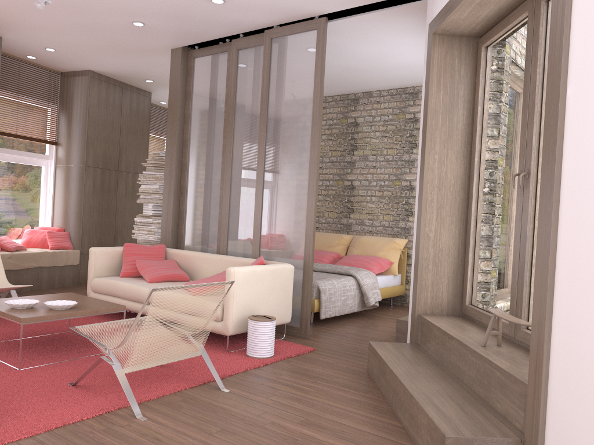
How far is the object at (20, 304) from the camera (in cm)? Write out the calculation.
Opposite edges: (5, 303), (38, 302)
Physical span ≈ 25.9 cm
Apparent span = √((38 − 5)² + (303 − 302)²) = 33 px
Focal length ≈ 510 px
Distance from the camera = focal length × physical span / apparent span = 510 × 25.9 / 33 = 400.3 cm
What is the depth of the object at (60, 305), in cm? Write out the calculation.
Opposite edges: (43, 303), (77, 303)
Physical span ≈ 26.4 cm
Apparent span = 77 − 43 = 34 px
Distance from the camera = focal length × physical span / apparent span = 510 × 26.4 / 34 = 396.0 cm
